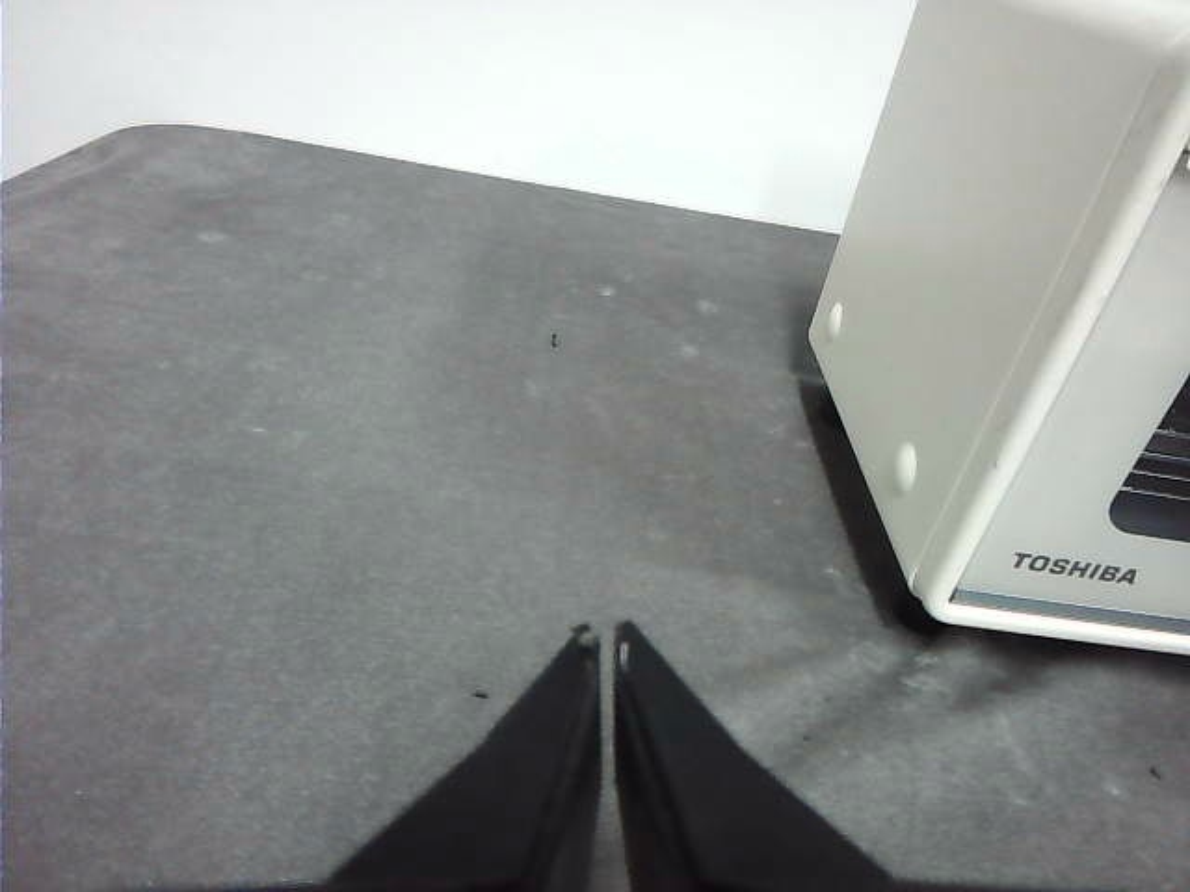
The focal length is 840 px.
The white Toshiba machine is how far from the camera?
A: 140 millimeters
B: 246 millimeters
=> B: 246 millimeters
